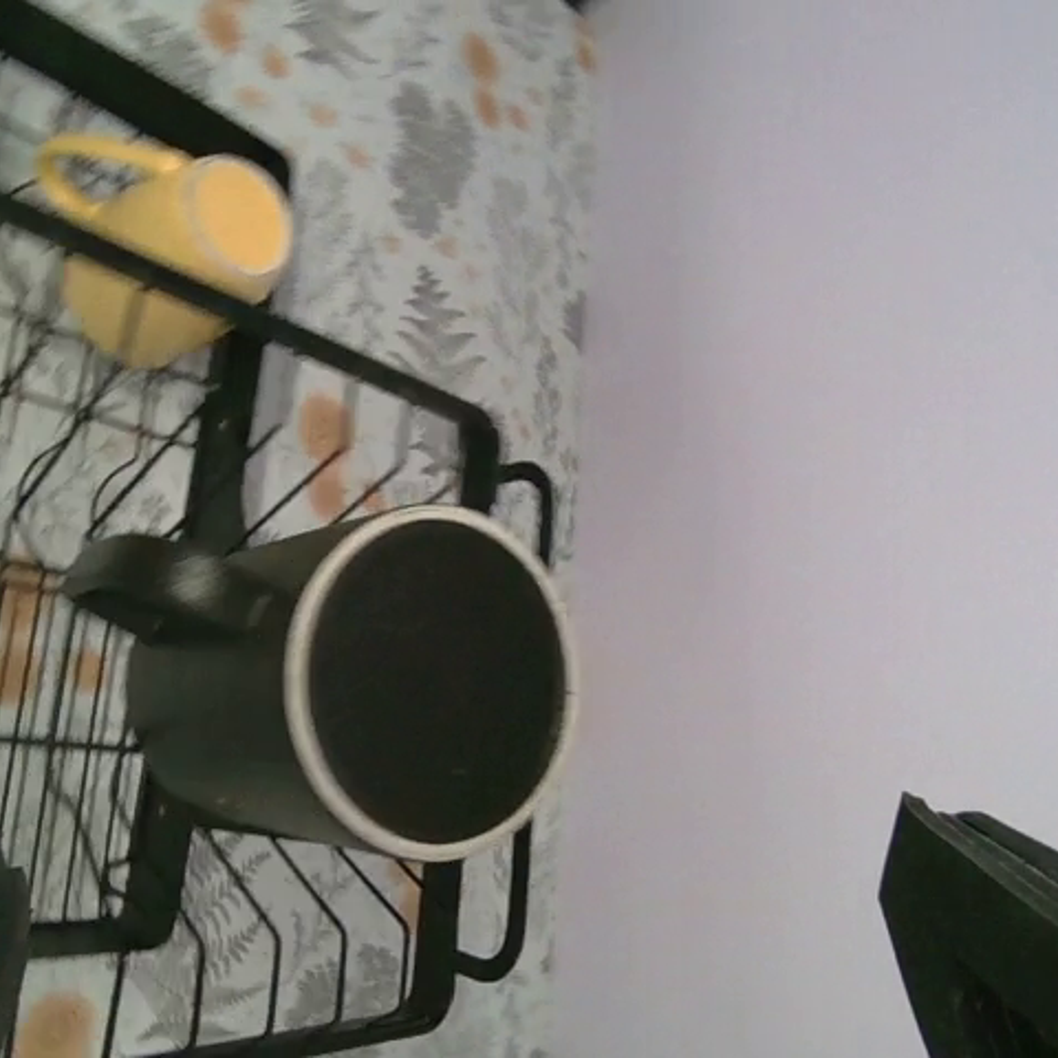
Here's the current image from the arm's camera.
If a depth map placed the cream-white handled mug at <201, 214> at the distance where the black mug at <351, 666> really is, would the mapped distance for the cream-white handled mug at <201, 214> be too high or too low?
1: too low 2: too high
1

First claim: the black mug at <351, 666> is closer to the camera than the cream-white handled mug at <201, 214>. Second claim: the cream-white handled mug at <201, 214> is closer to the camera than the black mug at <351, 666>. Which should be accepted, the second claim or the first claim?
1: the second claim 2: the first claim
2

